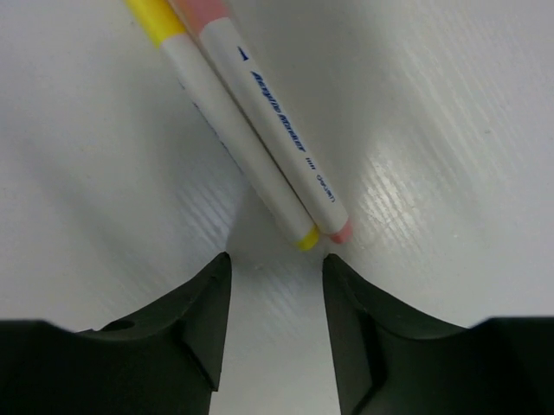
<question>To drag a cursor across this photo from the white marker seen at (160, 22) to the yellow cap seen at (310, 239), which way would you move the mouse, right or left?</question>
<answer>Right</answer>
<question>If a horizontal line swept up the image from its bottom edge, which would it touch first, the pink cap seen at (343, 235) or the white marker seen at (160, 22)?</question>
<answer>The pink cap</answer>
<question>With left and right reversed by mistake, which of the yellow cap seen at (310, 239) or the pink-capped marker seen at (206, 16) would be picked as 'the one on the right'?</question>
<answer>The pink-capped marker</answer>
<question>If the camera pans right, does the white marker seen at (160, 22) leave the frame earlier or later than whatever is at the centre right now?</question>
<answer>Earlier</answer>
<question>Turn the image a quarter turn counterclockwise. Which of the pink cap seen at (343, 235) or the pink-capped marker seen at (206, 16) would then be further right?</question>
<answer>The pink cap</answer>
